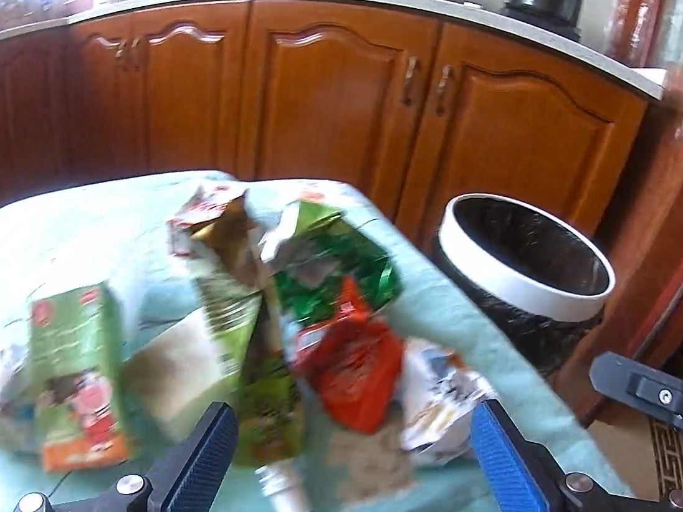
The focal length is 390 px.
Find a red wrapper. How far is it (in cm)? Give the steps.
Position in the image: (358, 372)
Opposite edges: (316, 390), (391, 329)
Size in the image = √((391 − 316)² + (390 − 329)²) = 97 px
Physical size ≈ 5.6 cm
Depth = focal length × physical size ÷ size in the image = 390 × 5.6 ÷ 97 = 22.5 cm
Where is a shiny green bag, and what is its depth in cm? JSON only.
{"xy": [343, 265], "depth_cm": 24.9}
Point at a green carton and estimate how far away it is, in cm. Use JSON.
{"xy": [76, 377], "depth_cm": 14.7}
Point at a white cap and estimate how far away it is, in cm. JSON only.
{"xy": [287, 496], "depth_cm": 17.0}
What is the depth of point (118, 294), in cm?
27.6
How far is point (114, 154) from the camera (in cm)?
122.4
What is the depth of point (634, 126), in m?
0.626
